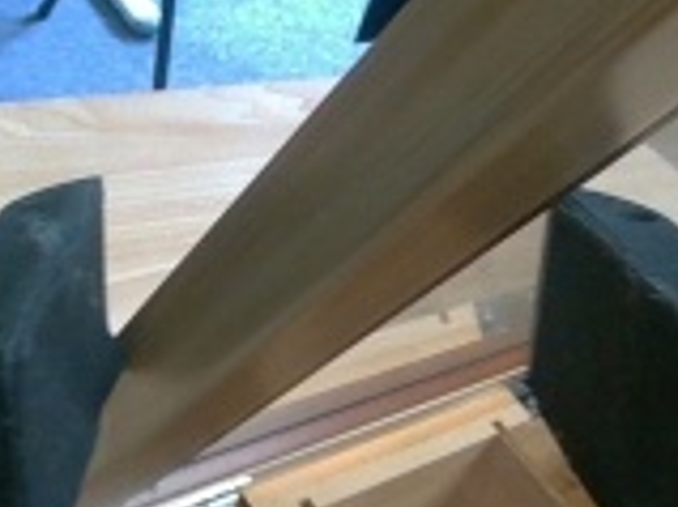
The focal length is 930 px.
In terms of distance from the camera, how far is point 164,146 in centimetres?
43.3

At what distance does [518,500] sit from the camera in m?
0.263

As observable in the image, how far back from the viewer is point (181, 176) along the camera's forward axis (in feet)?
1.381

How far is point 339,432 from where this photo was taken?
0.775ft

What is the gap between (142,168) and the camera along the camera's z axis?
1.365 feet
